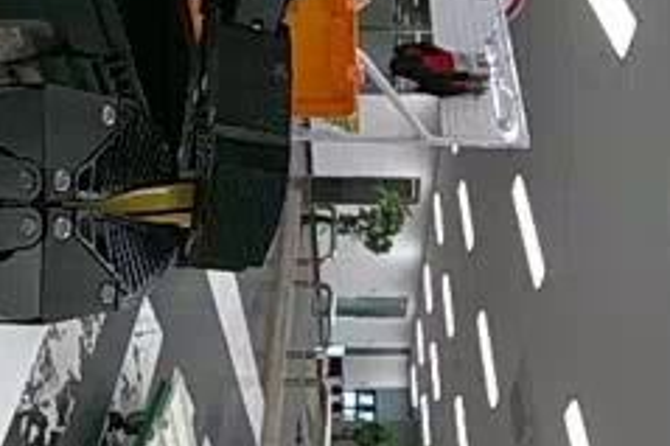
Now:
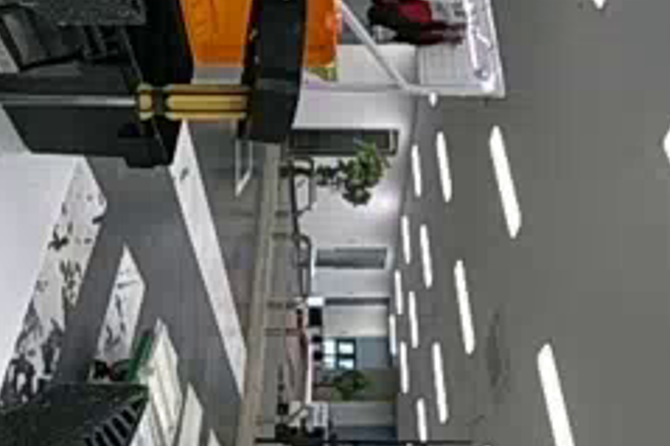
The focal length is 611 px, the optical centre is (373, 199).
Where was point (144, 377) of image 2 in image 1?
[158, 429]
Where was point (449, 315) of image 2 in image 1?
[473, 367]
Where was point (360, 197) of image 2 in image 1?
[381, 245]
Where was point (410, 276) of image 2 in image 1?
[432, 326]
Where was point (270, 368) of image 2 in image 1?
[288, 420]
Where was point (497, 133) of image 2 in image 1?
[520, 183]
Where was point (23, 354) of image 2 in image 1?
[37, 405]
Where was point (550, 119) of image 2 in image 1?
[574, 168]
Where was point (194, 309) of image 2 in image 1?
[213, 359]
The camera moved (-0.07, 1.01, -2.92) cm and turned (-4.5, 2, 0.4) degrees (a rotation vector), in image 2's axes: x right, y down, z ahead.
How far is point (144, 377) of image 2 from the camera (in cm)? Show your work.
Same point in image 1: (158, 429)
Lens distortion: small
Without the rotation = (158, 429) rotated by (4.5, -2, -0.4) degrees = (141, 380)
Disparity in x = 141 - 144 = -3 px, too small to triangulate
Depth ~ 269.4 cm
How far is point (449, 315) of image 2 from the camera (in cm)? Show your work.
Same point in image 1: (473, 367)
Lens distortion: small
Without the rotation = (473, 367) rotated by (4.5, -2, -0.4) degrees = (451, 315)
Disparity in x = 451 - 449 = 2 px, too small to triangulate
Depth ~ 896.0 cm
